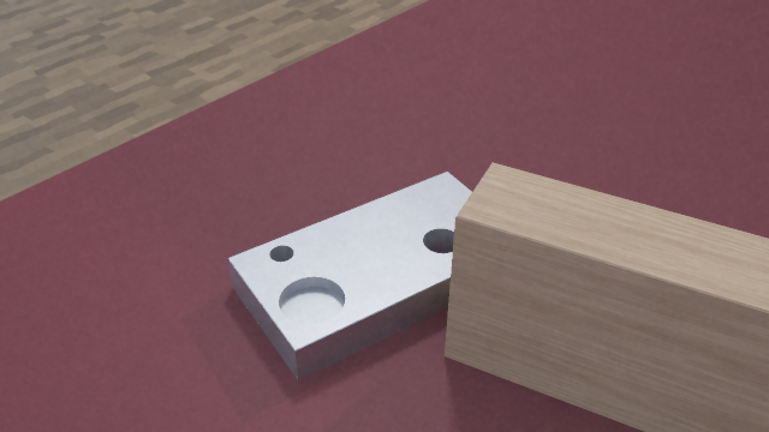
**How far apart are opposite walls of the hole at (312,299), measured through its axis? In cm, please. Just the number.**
4

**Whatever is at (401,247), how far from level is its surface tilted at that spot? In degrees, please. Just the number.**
0

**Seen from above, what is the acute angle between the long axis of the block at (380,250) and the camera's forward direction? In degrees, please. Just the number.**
57

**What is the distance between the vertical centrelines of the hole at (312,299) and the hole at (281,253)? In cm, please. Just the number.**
4

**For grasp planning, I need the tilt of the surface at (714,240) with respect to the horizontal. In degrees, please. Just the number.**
0

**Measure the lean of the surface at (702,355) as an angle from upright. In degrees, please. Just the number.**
0

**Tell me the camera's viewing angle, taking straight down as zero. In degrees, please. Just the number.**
51

